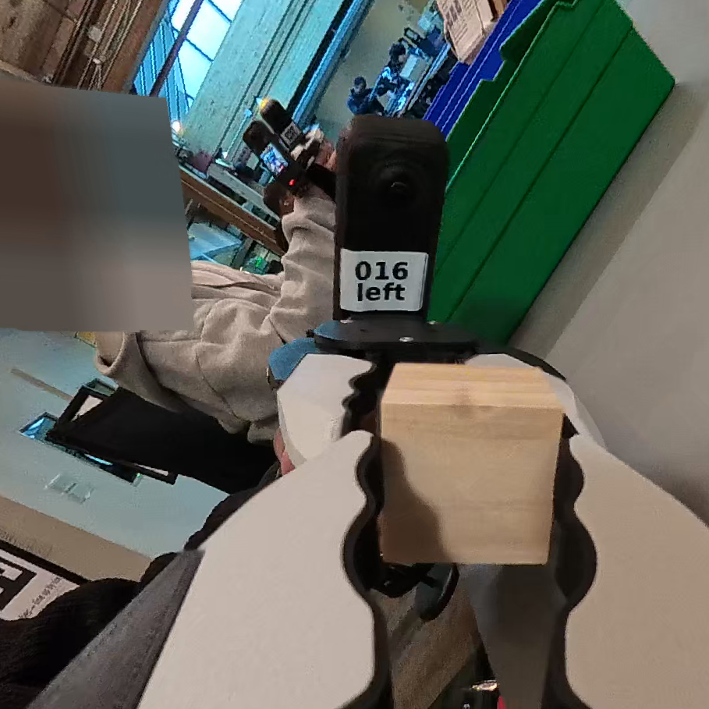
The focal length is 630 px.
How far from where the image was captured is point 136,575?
3.916 metres

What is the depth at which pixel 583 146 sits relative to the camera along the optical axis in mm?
462

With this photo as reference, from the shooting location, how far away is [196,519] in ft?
14.869

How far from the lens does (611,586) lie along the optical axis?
7.9cm

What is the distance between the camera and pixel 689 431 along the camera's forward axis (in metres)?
0.229

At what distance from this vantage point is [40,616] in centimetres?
43.0

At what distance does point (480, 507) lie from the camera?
0.436ft

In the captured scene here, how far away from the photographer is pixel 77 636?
0.407 meters
